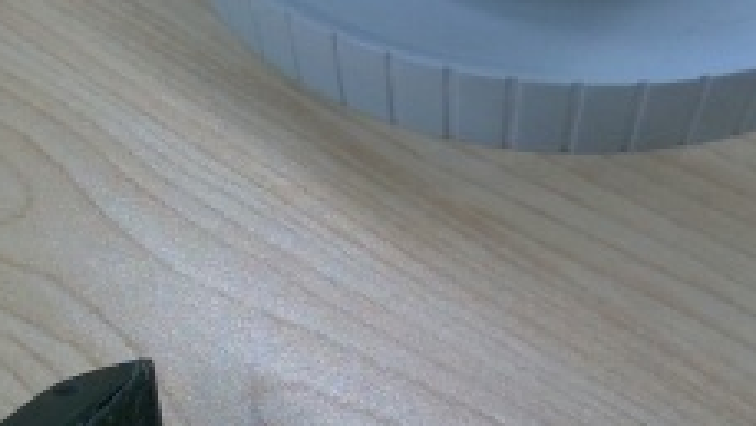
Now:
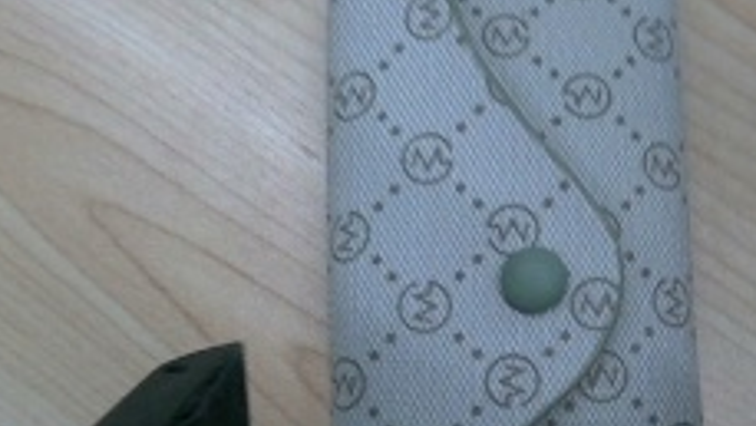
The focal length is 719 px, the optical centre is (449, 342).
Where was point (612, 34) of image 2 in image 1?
out of view
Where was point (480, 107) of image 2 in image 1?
out of view
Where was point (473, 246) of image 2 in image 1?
out of view
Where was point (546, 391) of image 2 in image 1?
out of view
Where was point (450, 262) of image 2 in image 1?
out of view
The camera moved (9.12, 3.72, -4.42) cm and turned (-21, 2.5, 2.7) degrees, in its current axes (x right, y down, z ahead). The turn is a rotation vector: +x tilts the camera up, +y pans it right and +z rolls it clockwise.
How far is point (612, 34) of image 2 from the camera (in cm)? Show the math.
Same point in image 1: out of view, so can't triangulate
Estimated depth ≈ 12.1 cm
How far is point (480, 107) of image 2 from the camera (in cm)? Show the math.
Same point in image 1: out of view, so can't triangulate
Estimated depth ≈ 11.5 cm
